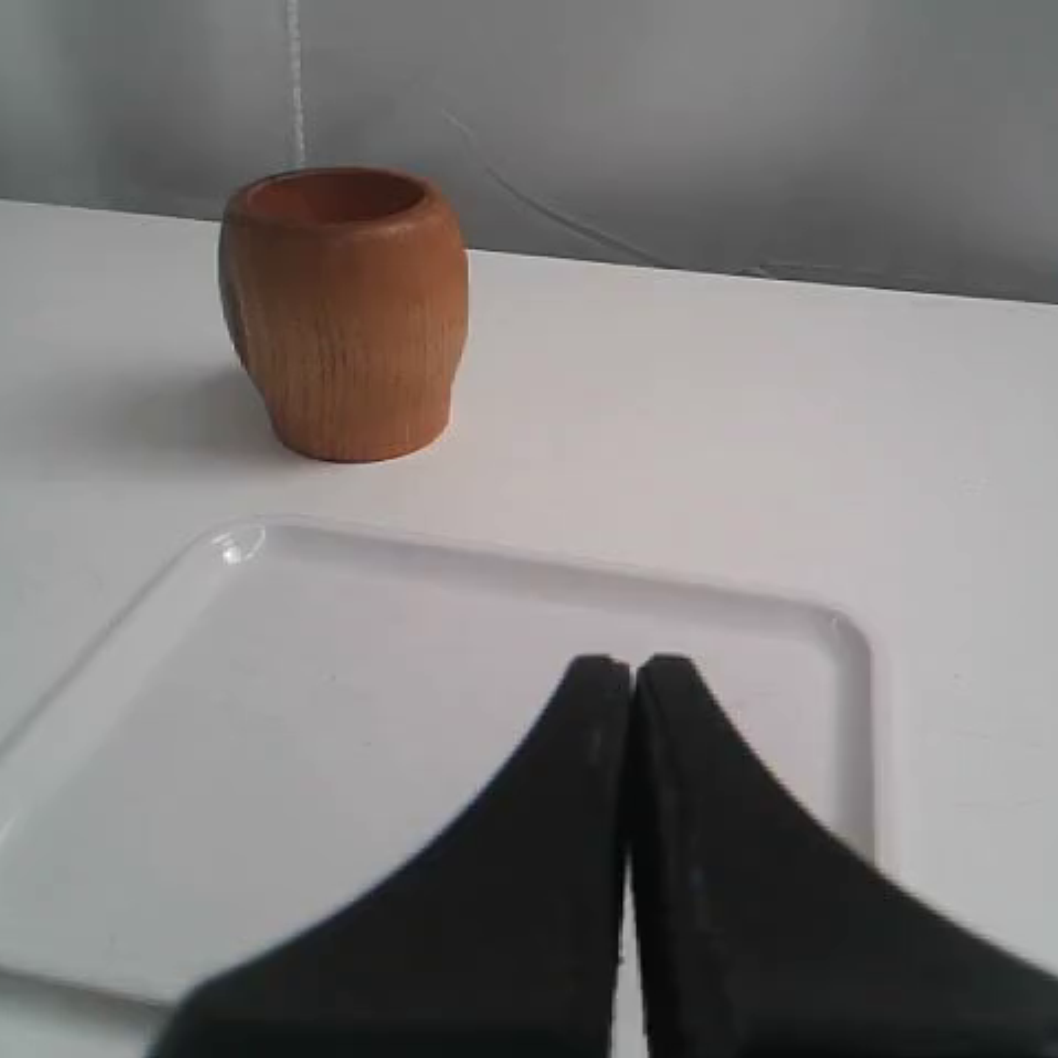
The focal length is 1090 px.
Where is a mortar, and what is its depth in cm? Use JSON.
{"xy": [343, 316], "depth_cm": 43.8}
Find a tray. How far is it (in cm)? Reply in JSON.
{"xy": [157, 707], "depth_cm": 36.3}
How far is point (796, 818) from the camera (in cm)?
8.2
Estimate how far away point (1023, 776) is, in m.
0.36
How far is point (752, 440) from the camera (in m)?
0.54
